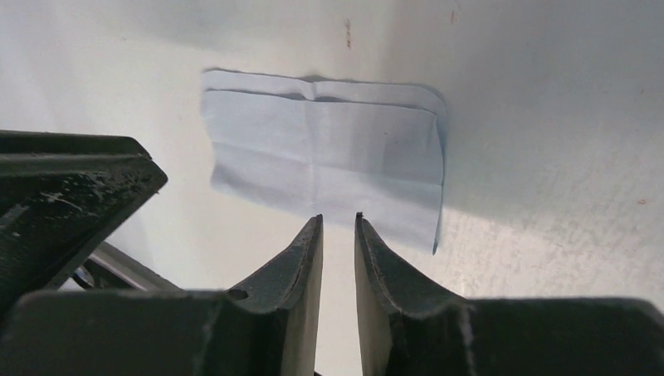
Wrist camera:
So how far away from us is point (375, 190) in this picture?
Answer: 16.3 centimetres
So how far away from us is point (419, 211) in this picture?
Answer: 15.6 centimetres
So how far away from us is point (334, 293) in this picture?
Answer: 21.4 centimetres
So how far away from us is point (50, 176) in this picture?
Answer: 10.6 centimetres
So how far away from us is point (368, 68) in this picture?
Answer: 14.0 centimetres
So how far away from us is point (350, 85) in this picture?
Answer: 14.7 centimetres
